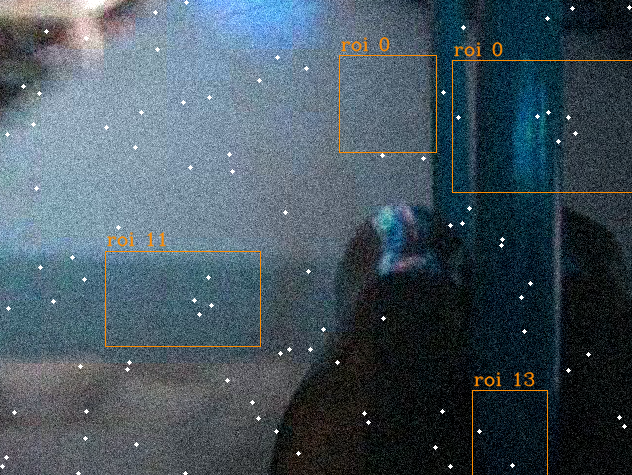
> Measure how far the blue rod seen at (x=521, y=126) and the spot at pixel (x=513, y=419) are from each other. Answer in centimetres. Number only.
2.3
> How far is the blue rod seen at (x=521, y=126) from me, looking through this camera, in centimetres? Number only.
6.2
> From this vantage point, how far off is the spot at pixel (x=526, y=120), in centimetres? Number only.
6.2
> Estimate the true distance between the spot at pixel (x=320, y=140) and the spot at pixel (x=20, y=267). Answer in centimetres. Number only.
11.9
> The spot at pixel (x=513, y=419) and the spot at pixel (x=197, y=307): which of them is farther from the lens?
spot at pixel (x=197, y=307)
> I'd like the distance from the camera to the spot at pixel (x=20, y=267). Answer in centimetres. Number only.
27.8
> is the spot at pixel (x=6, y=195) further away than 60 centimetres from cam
no
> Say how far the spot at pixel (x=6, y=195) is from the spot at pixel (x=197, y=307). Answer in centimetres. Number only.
8.3
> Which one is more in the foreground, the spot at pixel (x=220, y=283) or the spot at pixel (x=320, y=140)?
spot at pixel (x=220, y=283)
